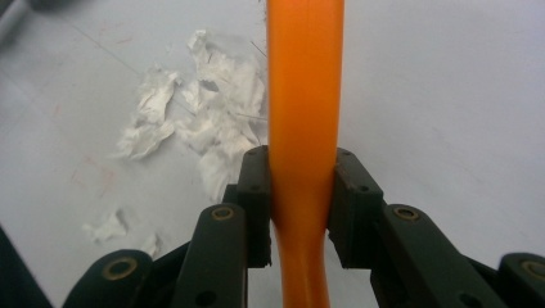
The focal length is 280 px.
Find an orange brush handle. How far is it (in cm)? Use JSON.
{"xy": [303, 21], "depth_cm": 7.8}
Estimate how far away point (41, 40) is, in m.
0.325
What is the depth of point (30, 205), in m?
0.267
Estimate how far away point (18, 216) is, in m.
0.268
